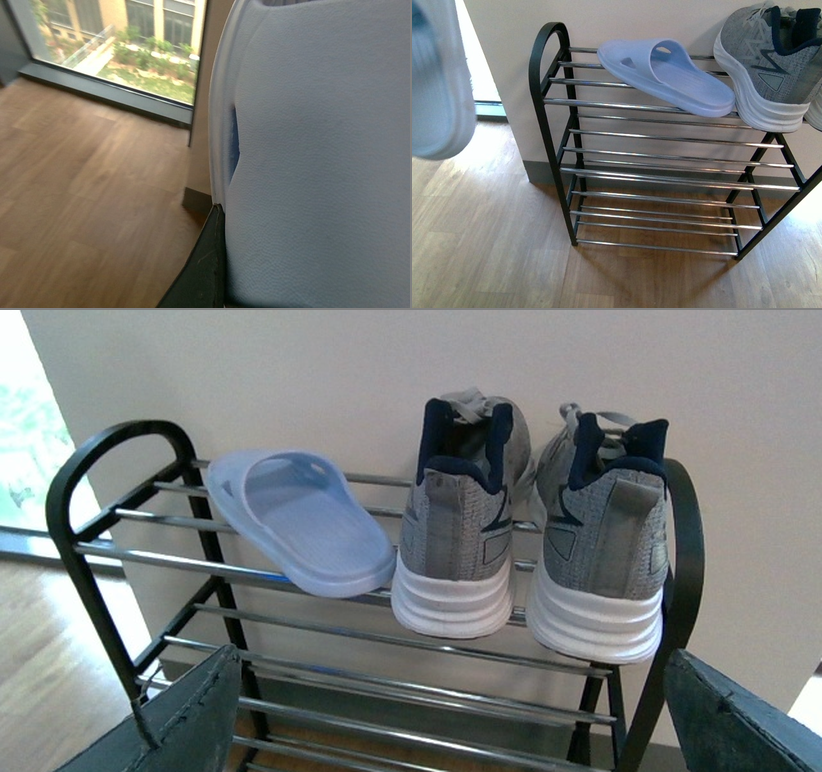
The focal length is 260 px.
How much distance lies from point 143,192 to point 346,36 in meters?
0.767

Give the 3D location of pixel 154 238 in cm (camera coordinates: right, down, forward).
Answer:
(-13.6, 22.1, 69.4)

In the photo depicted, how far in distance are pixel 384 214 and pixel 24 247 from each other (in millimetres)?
789

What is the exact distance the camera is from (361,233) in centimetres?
6.0

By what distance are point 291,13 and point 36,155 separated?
933mm

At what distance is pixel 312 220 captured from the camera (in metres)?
0.063

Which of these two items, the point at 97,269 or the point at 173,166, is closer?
the point at 97,269

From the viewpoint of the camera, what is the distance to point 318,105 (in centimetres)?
6.4

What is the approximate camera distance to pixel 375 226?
60 mm

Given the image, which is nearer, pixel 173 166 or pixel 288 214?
pixel 288 214

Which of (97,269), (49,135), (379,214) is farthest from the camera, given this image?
(49,135)

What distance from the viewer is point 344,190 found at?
6.1 cm

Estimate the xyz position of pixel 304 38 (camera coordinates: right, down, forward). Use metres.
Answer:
(0.027, -0.032, 0.068)

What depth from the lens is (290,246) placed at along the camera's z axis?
6.3 cm

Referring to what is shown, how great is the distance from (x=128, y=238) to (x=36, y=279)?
0.732ft

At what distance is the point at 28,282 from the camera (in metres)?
0.586

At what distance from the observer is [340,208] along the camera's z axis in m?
0.061

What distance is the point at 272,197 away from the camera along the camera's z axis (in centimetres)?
6.7

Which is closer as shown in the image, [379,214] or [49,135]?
[379,214]

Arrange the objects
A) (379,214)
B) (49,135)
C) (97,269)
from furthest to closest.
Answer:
1. (49,135)
2. (97,269)
3. (379,214)

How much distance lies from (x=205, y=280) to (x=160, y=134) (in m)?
0.915

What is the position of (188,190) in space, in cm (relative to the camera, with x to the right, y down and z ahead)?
(-4.9, 9.9, 77.8)

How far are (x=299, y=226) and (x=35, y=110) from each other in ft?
3.591
